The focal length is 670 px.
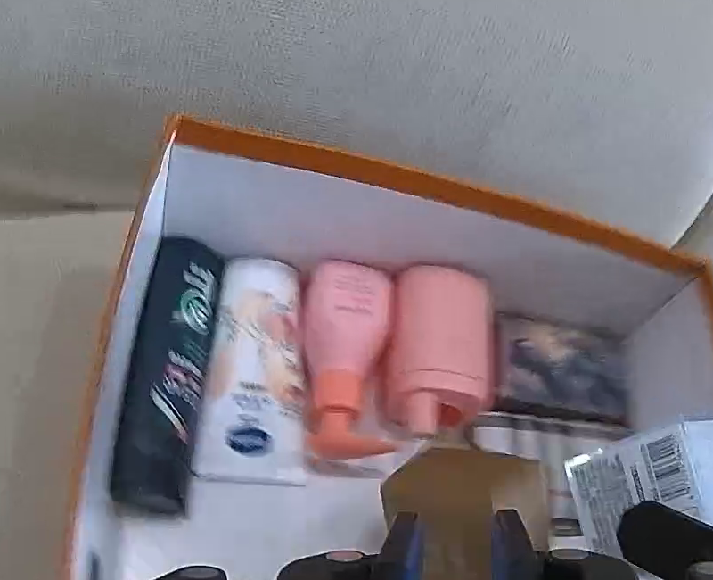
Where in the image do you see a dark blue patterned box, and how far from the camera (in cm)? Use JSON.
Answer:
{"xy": [561, 368], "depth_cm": 35.9}

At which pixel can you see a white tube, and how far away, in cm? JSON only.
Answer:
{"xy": [252, 385], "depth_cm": 31.3}

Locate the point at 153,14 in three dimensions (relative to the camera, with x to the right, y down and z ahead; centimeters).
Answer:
(-10.6, -14.0, 30.7)

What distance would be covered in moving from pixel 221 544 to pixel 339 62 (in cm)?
24.5

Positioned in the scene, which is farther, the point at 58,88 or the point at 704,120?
the point at 704,120

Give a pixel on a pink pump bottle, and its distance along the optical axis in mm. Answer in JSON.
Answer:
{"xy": [344, 349], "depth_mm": 318}

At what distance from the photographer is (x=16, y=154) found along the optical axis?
0.338 meters

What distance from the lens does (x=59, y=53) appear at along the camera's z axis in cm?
30.9

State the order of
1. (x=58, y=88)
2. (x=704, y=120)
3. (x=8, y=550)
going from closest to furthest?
(x=8, y=550) → (x=58, y=88) → (x=704, y=120)

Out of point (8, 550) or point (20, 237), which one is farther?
point (20, 237)

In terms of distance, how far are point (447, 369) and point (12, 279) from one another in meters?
0.237

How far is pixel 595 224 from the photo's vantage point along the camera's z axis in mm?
301

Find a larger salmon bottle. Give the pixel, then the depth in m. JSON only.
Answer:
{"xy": [443, 344], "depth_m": 0.315}

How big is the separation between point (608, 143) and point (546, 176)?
0.044 metres

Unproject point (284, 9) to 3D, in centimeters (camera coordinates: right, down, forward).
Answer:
(-4.0, -14.2, 31.7)

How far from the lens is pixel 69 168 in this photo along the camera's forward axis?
1.148 feet

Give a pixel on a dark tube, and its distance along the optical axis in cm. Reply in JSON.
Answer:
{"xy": [168, 385], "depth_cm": 28.5}

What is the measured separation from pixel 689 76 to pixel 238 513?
358 millimetres

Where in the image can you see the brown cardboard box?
[467,499]

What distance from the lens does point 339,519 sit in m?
0.303

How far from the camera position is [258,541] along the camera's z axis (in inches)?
11.41

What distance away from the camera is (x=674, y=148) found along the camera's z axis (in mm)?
391

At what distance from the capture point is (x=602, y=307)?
0.355 meters
